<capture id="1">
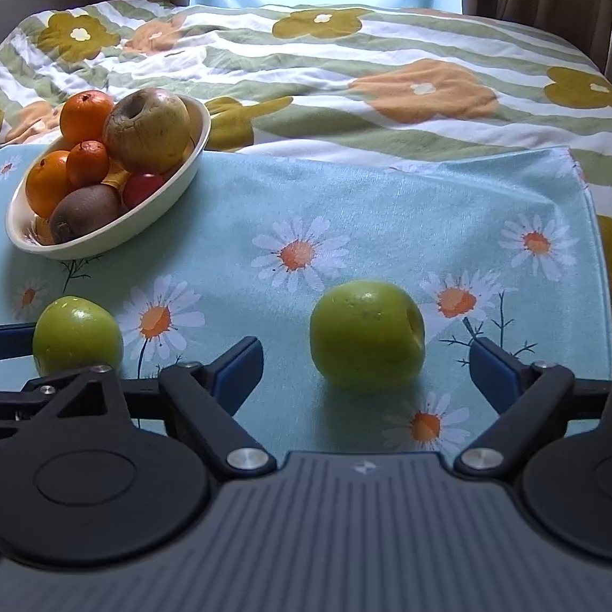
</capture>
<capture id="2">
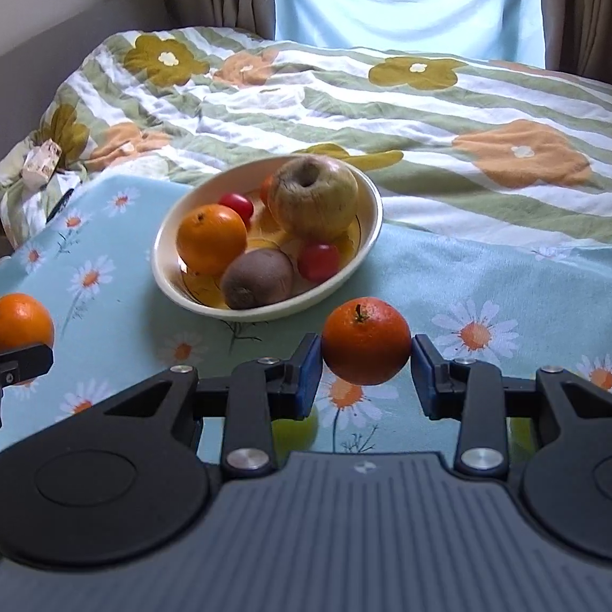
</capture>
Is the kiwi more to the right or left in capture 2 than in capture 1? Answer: right
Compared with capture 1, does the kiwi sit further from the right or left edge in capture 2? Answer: left
